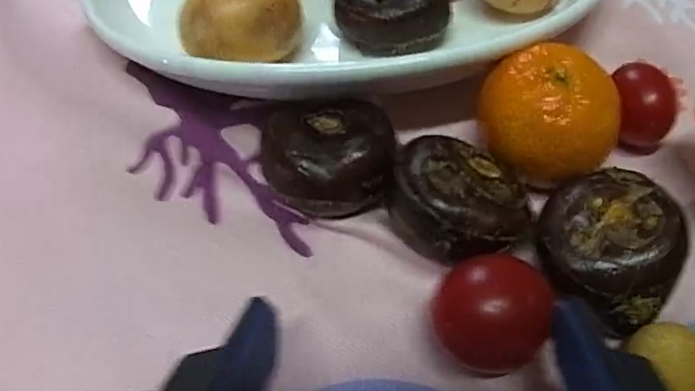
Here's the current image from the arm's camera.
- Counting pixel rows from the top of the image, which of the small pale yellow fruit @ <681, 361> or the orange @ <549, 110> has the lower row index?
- the orange
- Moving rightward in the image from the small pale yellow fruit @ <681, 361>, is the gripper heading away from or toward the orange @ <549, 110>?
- away from
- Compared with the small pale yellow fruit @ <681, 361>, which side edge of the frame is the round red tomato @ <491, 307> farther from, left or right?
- right
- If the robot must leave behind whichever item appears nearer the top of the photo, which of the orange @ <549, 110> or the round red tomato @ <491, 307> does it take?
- the round red tomato
